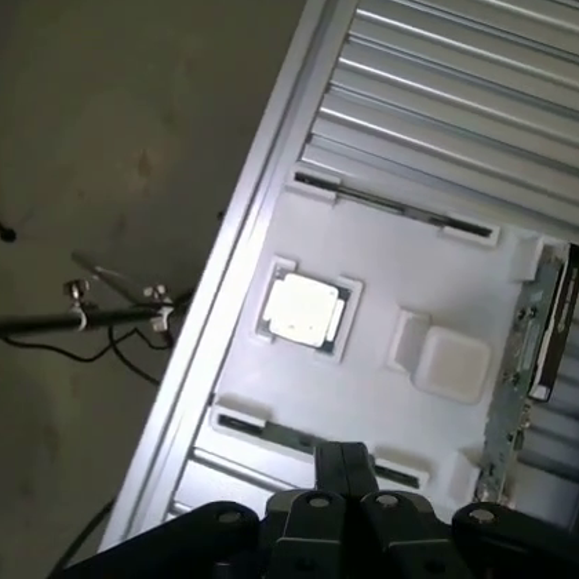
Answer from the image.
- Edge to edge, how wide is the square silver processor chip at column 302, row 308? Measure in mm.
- 51 mm
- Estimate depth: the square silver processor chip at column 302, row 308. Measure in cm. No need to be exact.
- 36 cm
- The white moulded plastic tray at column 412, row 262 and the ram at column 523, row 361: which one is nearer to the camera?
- the ram
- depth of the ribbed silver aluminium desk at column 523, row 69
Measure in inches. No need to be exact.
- 15 in
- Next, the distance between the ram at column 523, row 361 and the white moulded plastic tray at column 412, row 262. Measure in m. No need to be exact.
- 0.10 m
